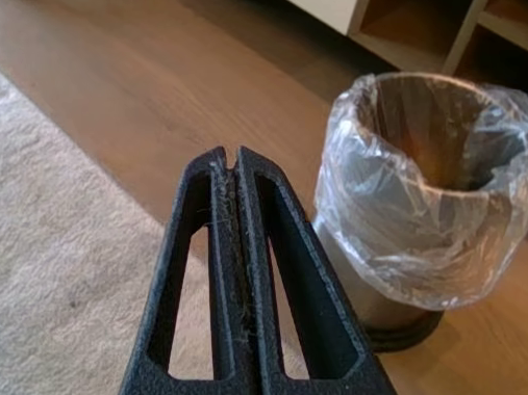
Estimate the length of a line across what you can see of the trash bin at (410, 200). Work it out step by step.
Physical span ≈ 21.7 cm
Endpoints: (323, 157), (514, 252)
Span in pixels = √((514 − 323)² + (252 − 157)²) = 213 px
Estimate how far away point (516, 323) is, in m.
0.961
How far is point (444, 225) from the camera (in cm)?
70.6
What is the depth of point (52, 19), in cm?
136.1
